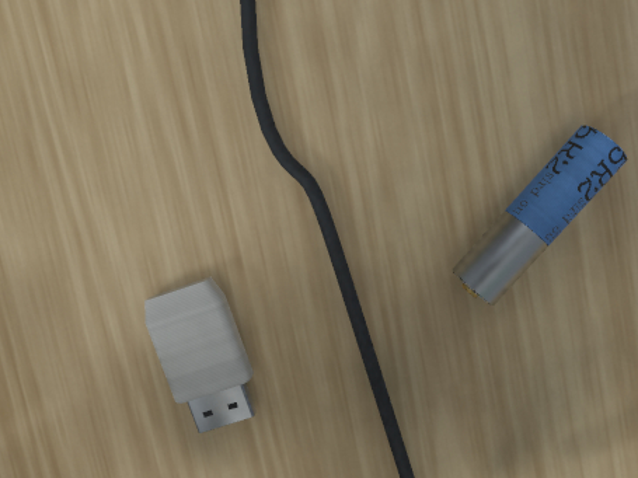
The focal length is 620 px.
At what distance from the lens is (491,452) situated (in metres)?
0.175

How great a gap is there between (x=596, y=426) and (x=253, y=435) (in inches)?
3.84

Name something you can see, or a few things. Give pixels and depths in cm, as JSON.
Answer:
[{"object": "battery", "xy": [539, 213], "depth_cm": 15.2}, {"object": "plug", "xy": [201, 353], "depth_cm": 16.9}]

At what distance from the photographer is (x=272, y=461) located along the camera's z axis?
7.10 inches

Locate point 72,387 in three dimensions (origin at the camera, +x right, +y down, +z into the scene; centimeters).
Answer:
(-7.2, 4.3, 18.1)

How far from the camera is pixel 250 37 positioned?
0.160m

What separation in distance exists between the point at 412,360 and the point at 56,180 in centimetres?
11.2

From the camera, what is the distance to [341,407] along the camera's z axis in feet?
0.580

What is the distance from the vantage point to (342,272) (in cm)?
16.7

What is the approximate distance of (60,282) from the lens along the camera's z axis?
0.177 m

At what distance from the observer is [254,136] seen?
16.8 centimetres

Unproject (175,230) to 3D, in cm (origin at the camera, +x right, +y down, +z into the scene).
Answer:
(-4.0, -0.2, 17.3)

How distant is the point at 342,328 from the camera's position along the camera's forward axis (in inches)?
6.83
